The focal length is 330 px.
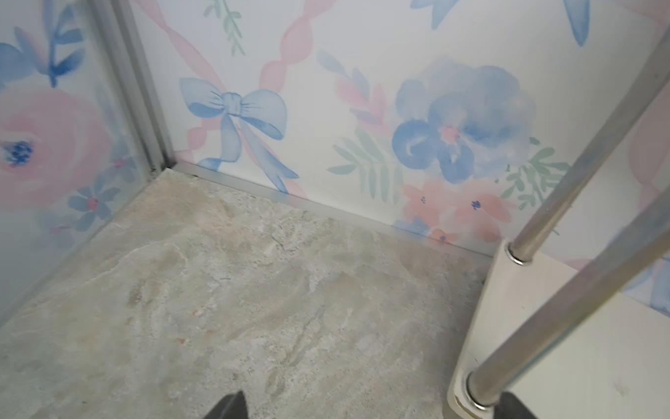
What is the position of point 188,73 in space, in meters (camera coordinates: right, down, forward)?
(-0.175, -0.154, 0.433)

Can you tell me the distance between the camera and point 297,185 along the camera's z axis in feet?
1.607

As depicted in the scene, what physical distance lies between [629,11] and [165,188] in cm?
52.8

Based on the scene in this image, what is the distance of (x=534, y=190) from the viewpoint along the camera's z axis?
37.5 centimetres

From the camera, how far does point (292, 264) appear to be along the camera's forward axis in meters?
0.400

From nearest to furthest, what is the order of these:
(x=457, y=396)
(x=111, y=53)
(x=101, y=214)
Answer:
(x=457, y=396) → (x=111, y=53) → (x=101, y=214)

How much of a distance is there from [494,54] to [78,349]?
1.514ft

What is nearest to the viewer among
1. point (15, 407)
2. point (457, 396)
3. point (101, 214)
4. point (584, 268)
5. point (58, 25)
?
point (584, 268)

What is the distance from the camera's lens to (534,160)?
1.163 feet

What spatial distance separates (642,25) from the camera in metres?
0.257

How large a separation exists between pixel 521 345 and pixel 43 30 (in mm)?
493

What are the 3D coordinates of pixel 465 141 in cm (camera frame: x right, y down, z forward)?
(15.0, -7.2, 36.8)

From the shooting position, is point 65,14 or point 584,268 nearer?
point 584,268

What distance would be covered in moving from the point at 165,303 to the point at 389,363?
0.236 meters

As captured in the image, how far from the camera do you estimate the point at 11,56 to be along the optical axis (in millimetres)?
343

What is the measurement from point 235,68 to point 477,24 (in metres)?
0.269

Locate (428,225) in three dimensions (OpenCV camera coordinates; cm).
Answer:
(13.3, 2.2, 45.6)

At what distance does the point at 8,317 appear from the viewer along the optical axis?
0.343 m

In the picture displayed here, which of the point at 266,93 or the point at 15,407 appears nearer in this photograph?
the point at 15,407

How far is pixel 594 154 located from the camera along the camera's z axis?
0.231 metres

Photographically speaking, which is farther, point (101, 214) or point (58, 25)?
point (101, 214)

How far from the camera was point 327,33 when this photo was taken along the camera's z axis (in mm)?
348

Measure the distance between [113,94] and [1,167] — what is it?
13.5 cm
